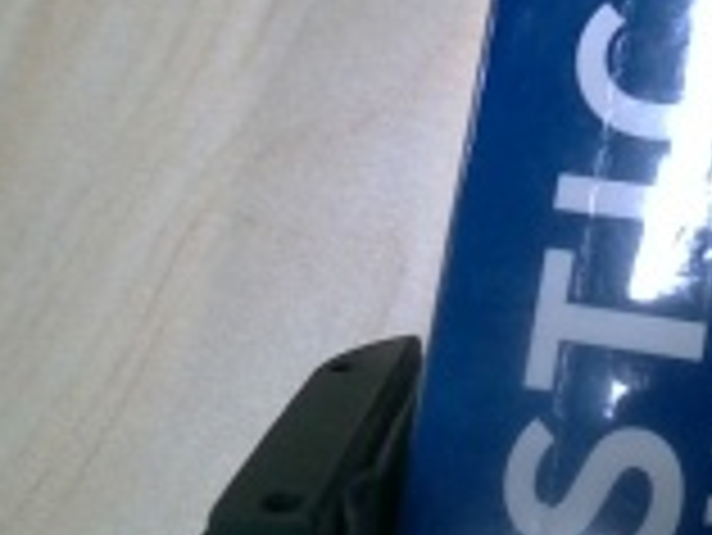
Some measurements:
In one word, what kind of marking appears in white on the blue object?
Letters
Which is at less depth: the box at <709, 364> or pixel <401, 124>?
The box at <709, 364> is the nearer one.
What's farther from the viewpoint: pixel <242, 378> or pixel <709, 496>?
Pixel <242, 378> is further.
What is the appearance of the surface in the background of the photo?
A pale, streaked surface resembling wood or stone
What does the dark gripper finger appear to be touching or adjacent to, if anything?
The edge of a blue object
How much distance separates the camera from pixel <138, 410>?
The camera is 0.138m from pixel <138, 410>.
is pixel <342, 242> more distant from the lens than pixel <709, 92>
Yes.
